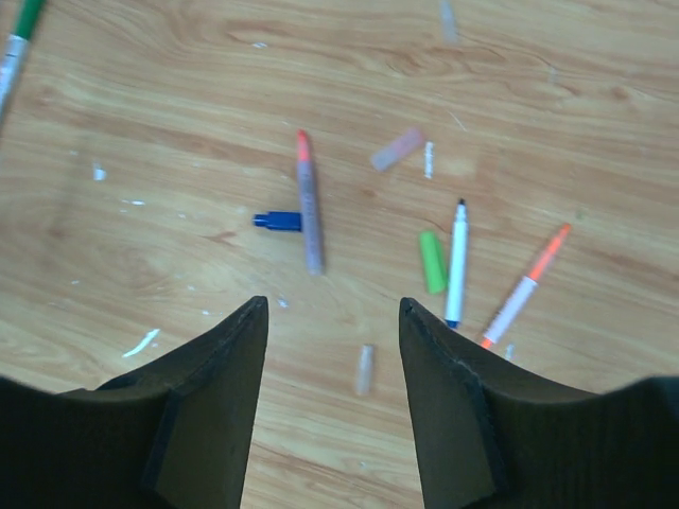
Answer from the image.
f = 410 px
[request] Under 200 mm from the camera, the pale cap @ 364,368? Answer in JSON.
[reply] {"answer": false}
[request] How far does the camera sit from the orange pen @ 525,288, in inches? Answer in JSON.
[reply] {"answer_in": 10.6}
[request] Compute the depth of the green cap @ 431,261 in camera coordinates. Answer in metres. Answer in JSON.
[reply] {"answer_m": 0.276}
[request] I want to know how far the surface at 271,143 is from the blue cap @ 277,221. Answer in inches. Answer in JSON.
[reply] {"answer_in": 2.4}
